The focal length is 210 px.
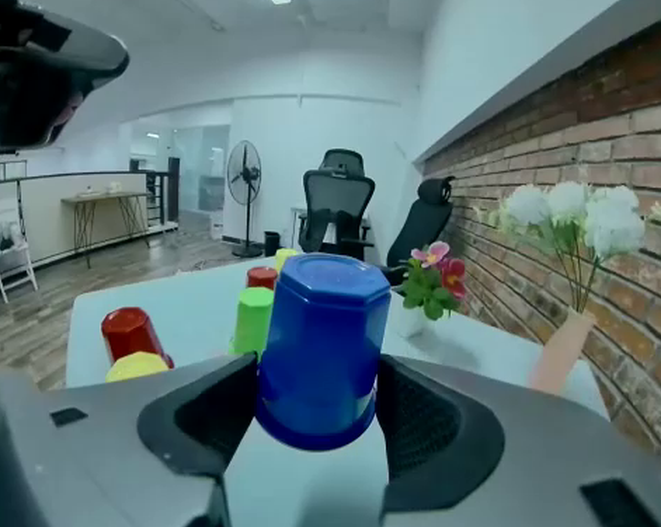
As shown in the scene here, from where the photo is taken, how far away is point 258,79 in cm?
221.5

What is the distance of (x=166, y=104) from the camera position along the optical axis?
98.37 inches

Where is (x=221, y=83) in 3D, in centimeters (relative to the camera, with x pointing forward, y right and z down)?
(228.6, -158.6, -265.6)

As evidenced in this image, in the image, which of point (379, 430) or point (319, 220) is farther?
point (319, 220)

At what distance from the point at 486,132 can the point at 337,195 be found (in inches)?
40.14

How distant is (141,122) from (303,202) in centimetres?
391.7

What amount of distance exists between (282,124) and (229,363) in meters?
3.022

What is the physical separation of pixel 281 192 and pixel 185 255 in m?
1.467

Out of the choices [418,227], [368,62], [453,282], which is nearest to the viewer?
[453,282]

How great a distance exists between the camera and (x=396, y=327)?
0.341 meters

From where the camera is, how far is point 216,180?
2950 millimetres

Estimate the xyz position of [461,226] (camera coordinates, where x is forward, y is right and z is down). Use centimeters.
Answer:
(109.6, 74.3, -20.5)

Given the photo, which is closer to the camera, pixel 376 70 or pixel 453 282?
pixel 453 282

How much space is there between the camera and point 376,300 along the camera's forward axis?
0.241 ft

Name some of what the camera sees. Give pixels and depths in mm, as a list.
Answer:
- blue cup (319, 346): 68 mm

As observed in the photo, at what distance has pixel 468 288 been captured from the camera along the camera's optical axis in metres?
0.907

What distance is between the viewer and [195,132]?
8.981 feet

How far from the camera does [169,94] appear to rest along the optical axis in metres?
2.431
